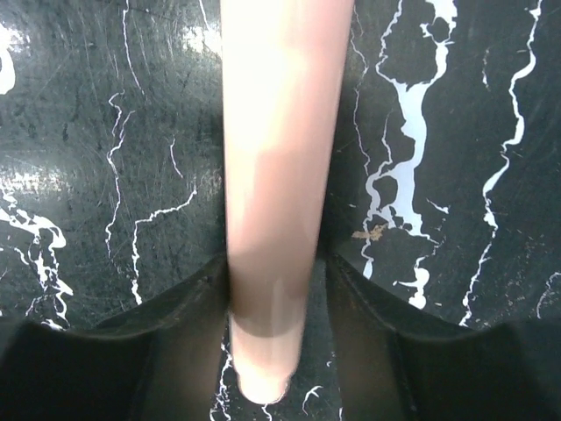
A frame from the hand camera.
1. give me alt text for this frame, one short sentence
A smooth, tapered pink object between two dark gripper fingers, over a black surface with white marbling.
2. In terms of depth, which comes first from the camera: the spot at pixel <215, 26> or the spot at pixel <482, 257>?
spot at pixel <215, 26>
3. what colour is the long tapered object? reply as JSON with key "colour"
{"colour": "pink"}
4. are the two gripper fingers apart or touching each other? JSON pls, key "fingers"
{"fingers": "apart"}
